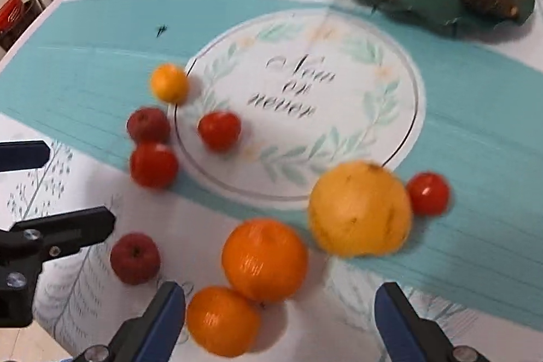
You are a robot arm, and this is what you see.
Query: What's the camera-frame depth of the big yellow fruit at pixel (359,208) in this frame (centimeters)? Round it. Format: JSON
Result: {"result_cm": 15}
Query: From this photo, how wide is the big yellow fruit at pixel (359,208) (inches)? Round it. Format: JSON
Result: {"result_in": 2}
